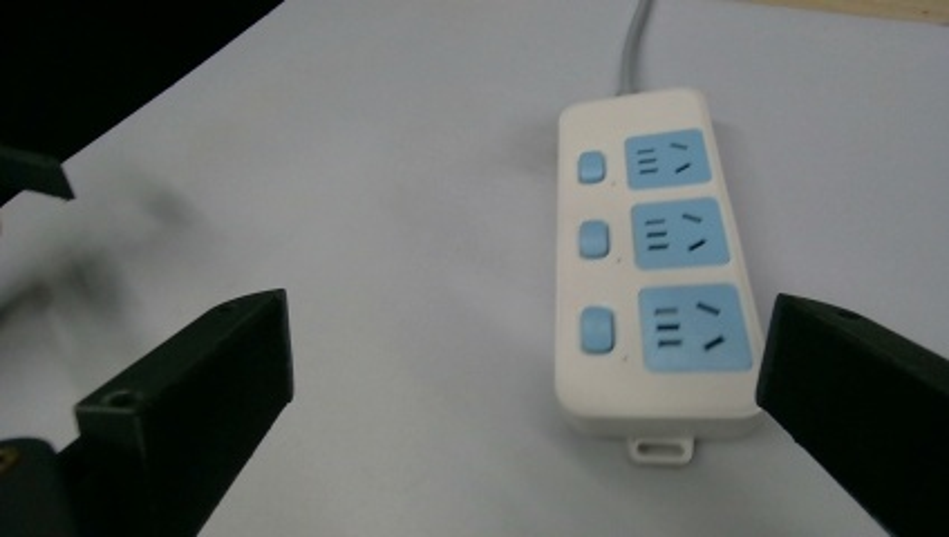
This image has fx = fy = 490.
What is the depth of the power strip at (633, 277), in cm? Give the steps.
Real size ≈ 6.9 cm
Endpoints: (558, 277), (746, 277)
Size in the image = 746 − 558 = 188 px
Depth = focal length × real size / size in the image = 490 × 6.9 / 188 = 18.0 cm
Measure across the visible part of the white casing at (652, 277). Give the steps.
Real size ≈ 6.9 cm
Endpoints: (558, 277), (746, 277)
Size in the image = 746 − 558 = 188 px
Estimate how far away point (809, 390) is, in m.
0.08
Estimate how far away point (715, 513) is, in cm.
16.3
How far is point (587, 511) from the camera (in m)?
0.17
